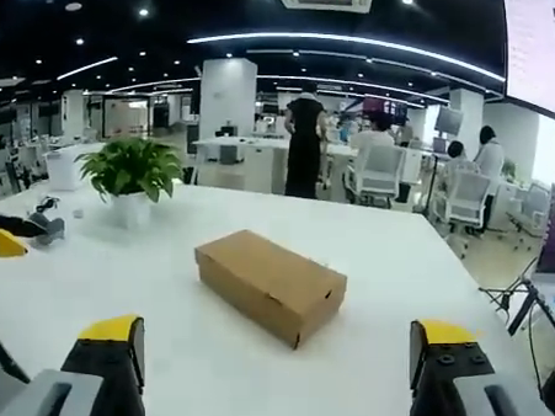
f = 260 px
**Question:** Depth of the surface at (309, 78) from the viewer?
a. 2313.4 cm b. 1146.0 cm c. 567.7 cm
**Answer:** c

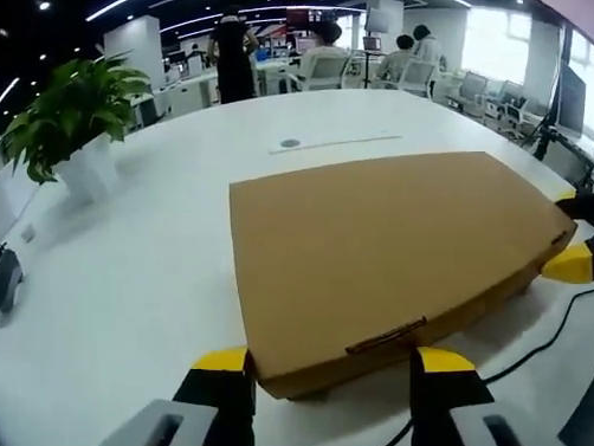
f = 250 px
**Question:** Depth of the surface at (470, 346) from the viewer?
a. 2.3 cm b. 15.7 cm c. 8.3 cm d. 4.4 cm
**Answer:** b

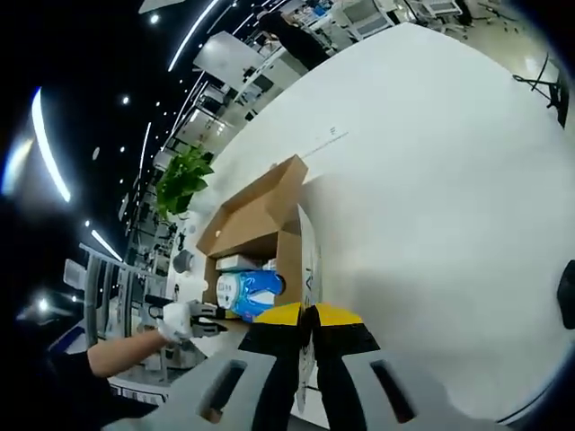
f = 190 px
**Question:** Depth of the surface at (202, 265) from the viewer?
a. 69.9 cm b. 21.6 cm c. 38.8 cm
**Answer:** a

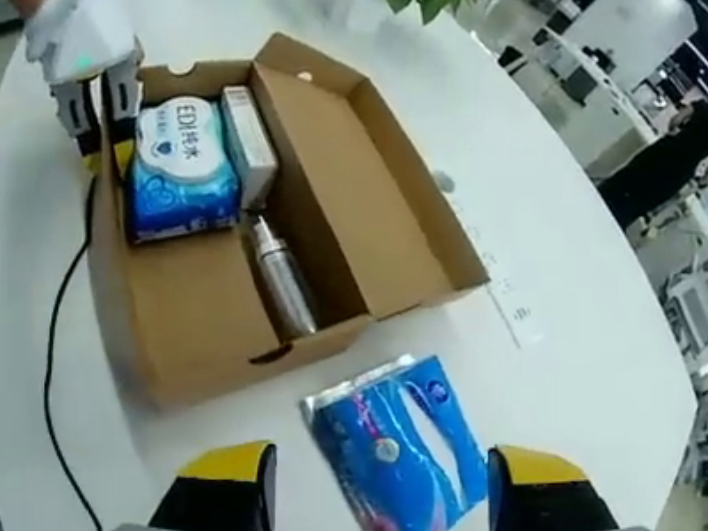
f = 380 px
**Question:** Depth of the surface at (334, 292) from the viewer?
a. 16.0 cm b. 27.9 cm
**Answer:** b

